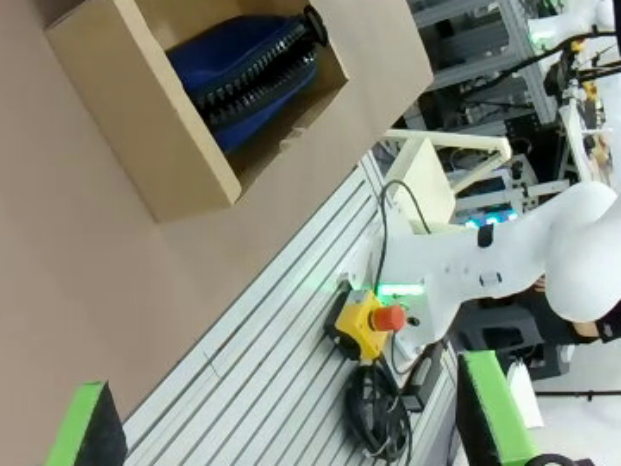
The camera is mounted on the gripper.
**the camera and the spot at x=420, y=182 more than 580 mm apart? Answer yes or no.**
yes

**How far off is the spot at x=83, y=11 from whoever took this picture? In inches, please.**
15.6 in

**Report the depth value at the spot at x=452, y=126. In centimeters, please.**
282.8 cm

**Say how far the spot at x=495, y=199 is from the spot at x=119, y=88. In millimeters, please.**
2497 mm

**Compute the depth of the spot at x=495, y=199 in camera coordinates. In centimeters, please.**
272.4 cm

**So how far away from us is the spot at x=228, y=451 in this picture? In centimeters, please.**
72.2 cm

